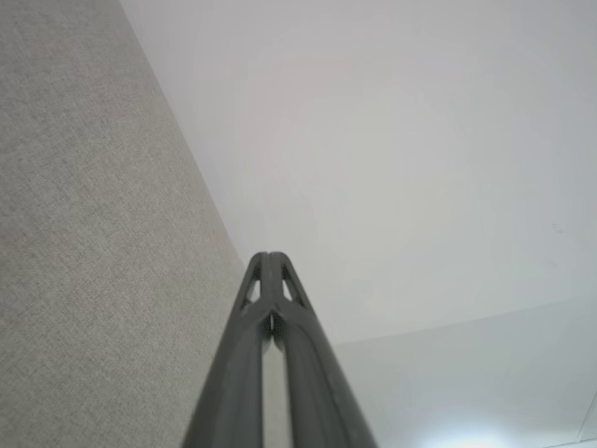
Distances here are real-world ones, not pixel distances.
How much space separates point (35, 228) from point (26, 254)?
1.5 cm

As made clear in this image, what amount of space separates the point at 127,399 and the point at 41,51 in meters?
0.239

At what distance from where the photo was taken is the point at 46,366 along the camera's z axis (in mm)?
145

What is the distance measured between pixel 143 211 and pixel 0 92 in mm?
119

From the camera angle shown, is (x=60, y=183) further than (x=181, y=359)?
No

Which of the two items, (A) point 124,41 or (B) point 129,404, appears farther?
(A) point 124,41

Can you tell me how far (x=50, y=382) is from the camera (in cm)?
14.5

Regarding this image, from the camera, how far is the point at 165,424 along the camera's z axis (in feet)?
0.683

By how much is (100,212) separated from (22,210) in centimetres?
5.2

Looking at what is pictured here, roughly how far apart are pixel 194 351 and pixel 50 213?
0.158m

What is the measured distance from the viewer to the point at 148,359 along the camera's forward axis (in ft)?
0.678

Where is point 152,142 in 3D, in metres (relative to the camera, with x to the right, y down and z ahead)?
(-0.143, -0.081, 0.285)

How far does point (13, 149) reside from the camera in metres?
0.150

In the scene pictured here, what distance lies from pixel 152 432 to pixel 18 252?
145 mm

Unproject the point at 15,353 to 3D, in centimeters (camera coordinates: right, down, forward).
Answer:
(-13.6, 6.3, 13.2)

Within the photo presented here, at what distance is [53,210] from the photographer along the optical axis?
6.55 inches

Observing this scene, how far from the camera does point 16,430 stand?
0.126m

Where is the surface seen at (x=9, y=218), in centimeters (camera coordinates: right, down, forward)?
(-15.0, -0.3, 14.2)

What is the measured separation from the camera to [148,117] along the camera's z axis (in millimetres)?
293

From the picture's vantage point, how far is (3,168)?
14.3 cm
